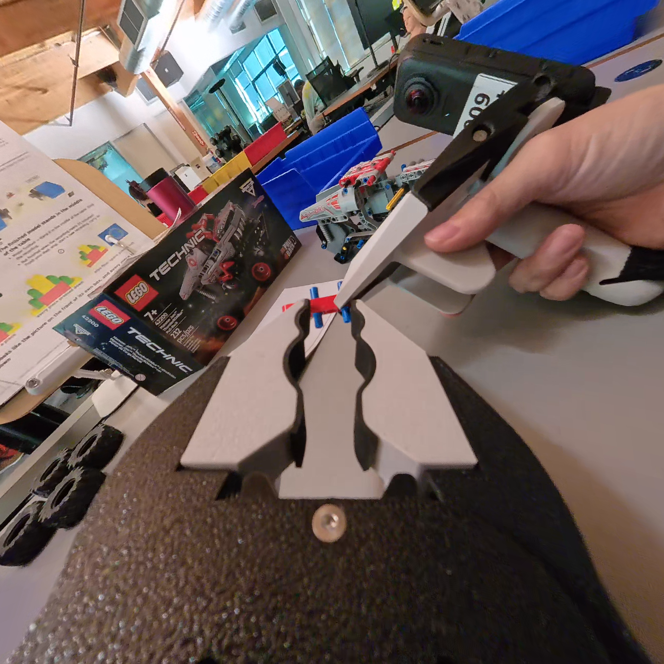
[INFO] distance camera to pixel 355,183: 259 millimeters.
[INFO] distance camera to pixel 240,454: 65 millimeters.
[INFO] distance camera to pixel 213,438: 69 millimeters.
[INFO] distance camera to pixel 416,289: 167 millimeters.
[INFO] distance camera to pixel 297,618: 40 millimeters.
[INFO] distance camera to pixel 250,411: 76 millimeters.
